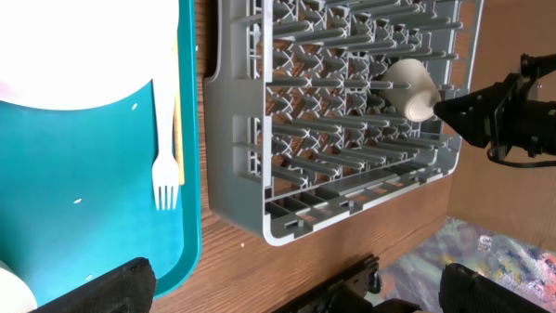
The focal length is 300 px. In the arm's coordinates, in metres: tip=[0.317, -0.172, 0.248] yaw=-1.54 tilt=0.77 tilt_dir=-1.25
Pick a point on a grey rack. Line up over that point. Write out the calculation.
Grey rack: pixel (316, 151)
Spot straight below the gripper: (108, 152)
Error right in the picture ≈ 0.263 m
Error up in the picture ≈ -0.033 m
Picture right, in the arm's axes = (cos(yaw), sin(yaw)) = (cos(-1.54), sin(-1.54)) = (0.031, -1.000)
Picture up, in the arm's axes = (-sin(yaw), cos(yaw)) = (1.000, 0.031)
Move = error right × picture right + error up × picture up = 0.263 × (0.031, -1.000) + (-0.033) × (1.000, 0.031) = (-0.025, -0.264) m
New position = tip + move = (0.317, -0.172) + (-0.025, -0.264) = (0.292, -0.436) m
Length of the move = √((-0.025)² + (-0.264)²) = 0.265 m
Lined up already (within 0.02 m)? 0.265 ≥ 0.02, so no
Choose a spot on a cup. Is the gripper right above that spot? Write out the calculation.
Cup: pixel (413, 101)
Spot straight below the gripper: (108, 152)
Error right in the picture ≈ 0.389 m
Error up in the picture ≈ 0.040 m
Picture right, in the arm's axes = (cos(yaw), sin(yaw)) = (cos(-1.54), sin(-1.54)) = (0.031, -1.000)
Picture up, in the arm's axes = (-sin(yaw), cos(yaw)) = (1.000, 0.031)
Move = error right × picture right + error up × picture up = 0.389 × (0.031, -1.000) + 0.040 × (1.000, 0.031) = (0.052, -0.388) m
New position = tip + move = (0.317, -0.172) + (0.052, -0.388) = (0.369, -0.560) m
Length of the move = √(0.052² + (-0.388)²) = 0.391 m
Lined up (within 0.02 m)? 0.391 ≥ 0.02, so no
